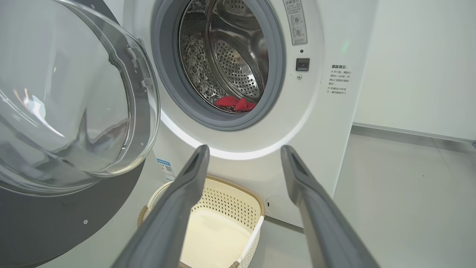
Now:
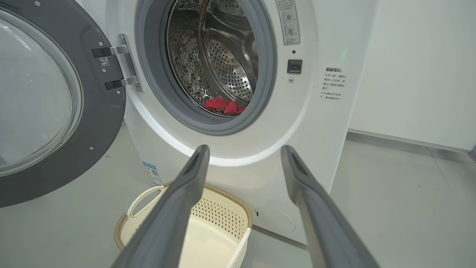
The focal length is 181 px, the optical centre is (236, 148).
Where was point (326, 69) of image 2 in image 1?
[332, 66]
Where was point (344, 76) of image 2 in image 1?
[349, 72]
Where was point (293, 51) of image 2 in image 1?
[301, 50]
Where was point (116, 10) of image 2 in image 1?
[132, 16]
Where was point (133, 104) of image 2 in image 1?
[149, 103]
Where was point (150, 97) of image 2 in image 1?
[165, 96]
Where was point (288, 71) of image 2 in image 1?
[297, 69]
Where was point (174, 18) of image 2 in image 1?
[185, 21]
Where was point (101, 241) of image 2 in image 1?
[121, 233]
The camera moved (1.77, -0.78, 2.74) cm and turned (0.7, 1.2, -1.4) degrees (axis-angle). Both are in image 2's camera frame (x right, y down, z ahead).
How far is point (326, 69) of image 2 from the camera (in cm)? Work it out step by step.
Same point in image 1: (332, 66)
Lens distortion: small
Without the rotation = (332, 66) rotated by (-0.7, -1.2, 1.4) degrees = (329, 72)
Shift in x = 329 - 326 = 3 px, too small to triangulate
Estimated depth: about 24.2 cm
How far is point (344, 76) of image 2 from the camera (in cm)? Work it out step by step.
Same point in image 1: (349, 72)
Lens distortion: small
Without the rotation = (349, 72) rotated by (-0.7, -1.2, 1.4) degrees = (345, 78)
Shift in y = 78 - 76 = 2 px, too small to triangulate
Estimated depth: about 23.8 cm
